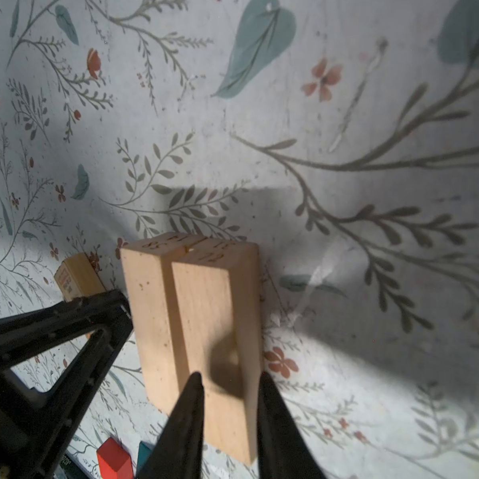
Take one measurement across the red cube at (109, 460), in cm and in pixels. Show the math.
True span ≈ 2.7 cm
Endpoints: (98, 462), (129, 457)
Apparent span = √((129 − 98)² + (462 − 457)²) = 31 px
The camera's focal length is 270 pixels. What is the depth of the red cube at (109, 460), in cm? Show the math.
Depth = focal length × true span ÷ apparent span = 270 × 2.7 ÷ 31 = 23.5 cm
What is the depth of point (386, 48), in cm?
7.1
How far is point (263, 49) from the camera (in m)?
0.09
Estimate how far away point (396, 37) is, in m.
0.07
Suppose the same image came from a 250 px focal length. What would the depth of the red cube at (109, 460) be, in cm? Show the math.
Depth = focal length × true span ÷ apparent span = 250 × 2.7 ÷ 31 = 21.8 cm
